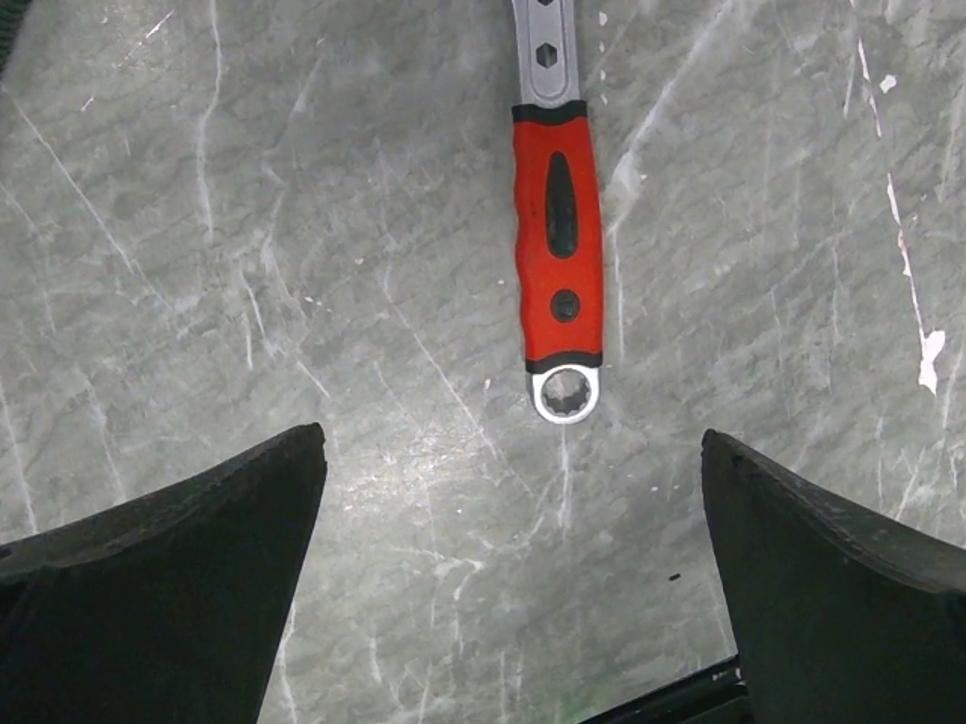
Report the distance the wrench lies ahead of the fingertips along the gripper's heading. Approx. 12.8cm
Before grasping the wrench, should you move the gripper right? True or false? True
